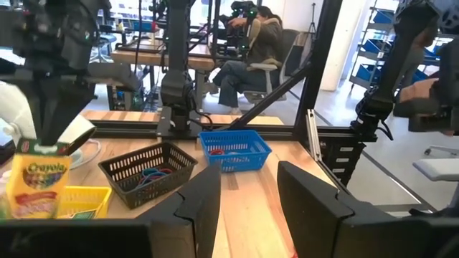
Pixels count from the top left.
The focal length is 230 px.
**Relative to the fingertips, is the yellow-green crayon box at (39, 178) or the yellow tray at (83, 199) nearer?**
The yellow-green crayon box.

